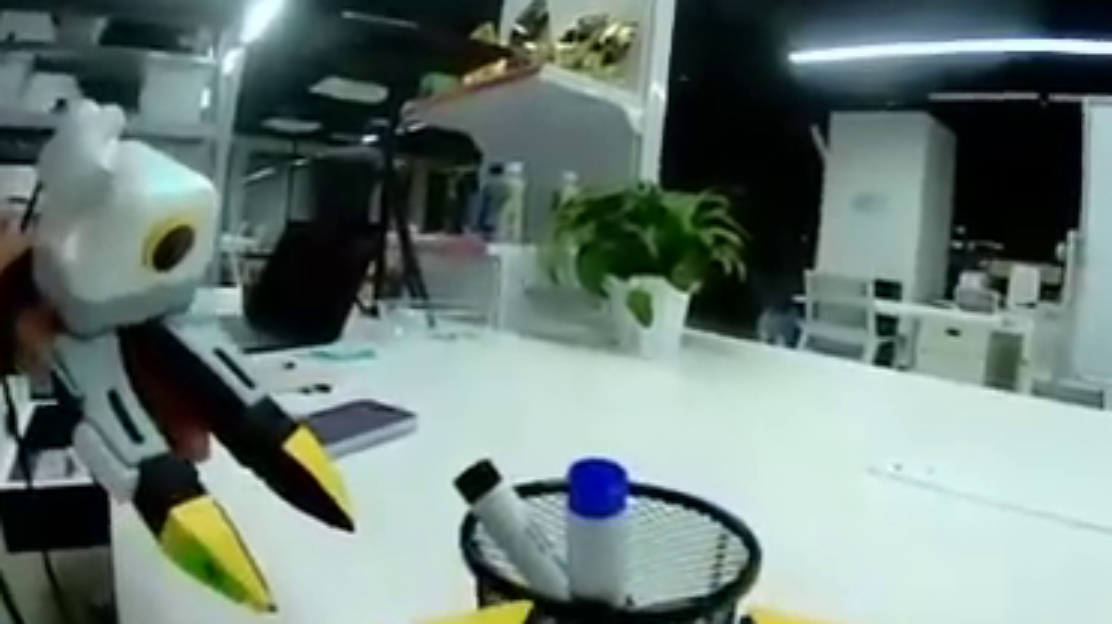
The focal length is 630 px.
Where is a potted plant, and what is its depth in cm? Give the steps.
Location: (636, 247)
Edges: (597, 296), (714, 193)
Apparent size = sqrt((714 - 597)^2 + (296 - 193)^2) = 156 px
Physical size ≈ 28.4 cm
Distance = focal length * physical size / apparent size = 630 * 28.4 / 156 = 114.7 cm
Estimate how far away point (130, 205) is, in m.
0.174
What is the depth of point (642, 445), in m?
0.589
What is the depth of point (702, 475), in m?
0.519
